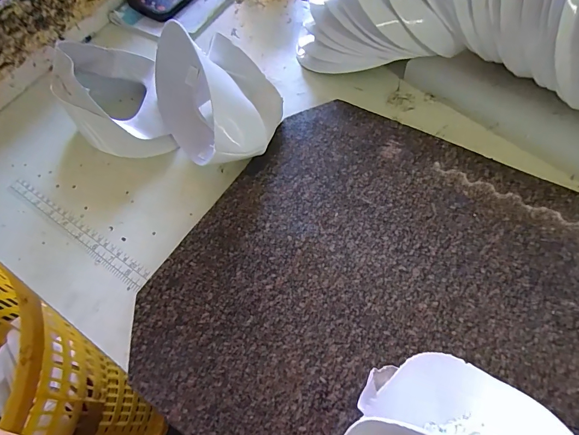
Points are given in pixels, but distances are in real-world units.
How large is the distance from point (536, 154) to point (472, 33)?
136 millimetres

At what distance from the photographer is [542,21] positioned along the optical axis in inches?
11.70

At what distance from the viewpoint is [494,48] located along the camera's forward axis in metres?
0.34

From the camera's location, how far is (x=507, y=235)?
0.30 m

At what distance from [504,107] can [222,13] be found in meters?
0.41

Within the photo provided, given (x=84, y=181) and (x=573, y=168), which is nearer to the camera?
(x=573, y=168)

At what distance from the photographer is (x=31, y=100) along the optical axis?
0.51 m

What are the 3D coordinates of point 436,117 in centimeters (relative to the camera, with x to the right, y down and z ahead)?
(16.2, -11.0, 39.0)

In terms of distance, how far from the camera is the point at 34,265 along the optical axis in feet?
1.18

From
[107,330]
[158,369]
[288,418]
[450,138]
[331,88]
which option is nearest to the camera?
[288,418]

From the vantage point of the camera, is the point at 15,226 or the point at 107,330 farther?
the point at 15,226

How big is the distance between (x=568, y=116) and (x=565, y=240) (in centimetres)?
13.4

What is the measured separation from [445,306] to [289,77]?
1.066 ft

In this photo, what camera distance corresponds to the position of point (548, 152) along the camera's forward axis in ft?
1.15

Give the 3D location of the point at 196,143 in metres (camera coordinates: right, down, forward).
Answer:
(-0.103, -0.081, 0.391)

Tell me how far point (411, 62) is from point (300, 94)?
0.434 ft

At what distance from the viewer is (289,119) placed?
0.39 meters

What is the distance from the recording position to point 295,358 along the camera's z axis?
27.3 centimetres

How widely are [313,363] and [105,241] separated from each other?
24.3cm

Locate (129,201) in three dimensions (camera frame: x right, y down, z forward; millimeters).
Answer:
(-173, -17, 382)

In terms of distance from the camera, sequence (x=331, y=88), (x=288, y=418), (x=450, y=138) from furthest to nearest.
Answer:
(x=331, y=88)
(x=450, y=138)
(x=288, y=418)

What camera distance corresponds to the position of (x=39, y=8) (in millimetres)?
468

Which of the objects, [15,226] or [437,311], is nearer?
[437,311]
